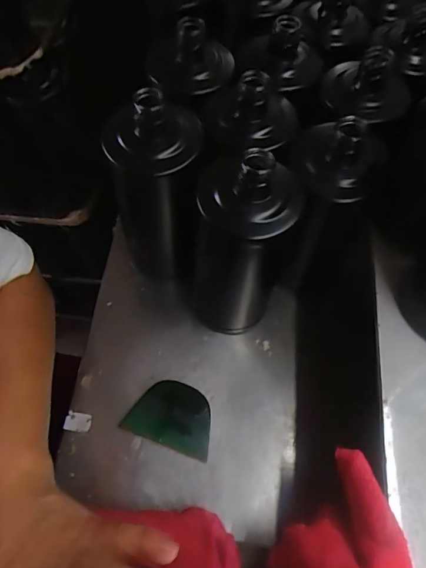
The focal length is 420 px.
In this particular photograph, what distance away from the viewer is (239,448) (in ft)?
1.24

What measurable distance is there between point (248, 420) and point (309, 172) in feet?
0.74

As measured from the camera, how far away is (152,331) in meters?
0.43

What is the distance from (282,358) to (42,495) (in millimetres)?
247

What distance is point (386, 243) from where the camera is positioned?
34.6cm

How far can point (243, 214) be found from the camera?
291mm

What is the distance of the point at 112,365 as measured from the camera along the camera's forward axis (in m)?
0.41

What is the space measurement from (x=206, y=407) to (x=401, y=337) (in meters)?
0.18

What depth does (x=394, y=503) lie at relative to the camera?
25.9cm

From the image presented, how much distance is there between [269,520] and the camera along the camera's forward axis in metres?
0.36

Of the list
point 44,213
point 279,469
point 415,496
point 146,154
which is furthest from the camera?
point 44,213

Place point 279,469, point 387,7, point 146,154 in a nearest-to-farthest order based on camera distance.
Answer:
point 146,154
point 279,469
point 387,7

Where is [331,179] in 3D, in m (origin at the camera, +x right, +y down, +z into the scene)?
(0.090, -0.080, 0.320)

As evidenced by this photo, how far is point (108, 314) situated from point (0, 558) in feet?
0.80

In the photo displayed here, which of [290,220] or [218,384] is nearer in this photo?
[290,220]

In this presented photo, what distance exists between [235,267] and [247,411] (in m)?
0.15

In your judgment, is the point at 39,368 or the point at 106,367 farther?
the point at 106,367

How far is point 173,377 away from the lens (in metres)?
0.41

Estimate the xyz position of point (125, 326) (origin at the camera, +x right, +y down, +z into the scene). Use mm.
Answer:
(-91, 44, 436)

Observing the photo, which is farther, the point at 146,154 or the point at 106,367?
the point at 106,367

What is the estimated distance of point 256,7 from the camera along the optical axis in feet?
1.42

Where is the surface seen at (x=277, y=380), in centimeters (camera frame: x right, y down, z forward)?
(6.3, 9.5, 41.2)

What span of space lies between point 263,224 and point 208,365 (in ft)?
0.58
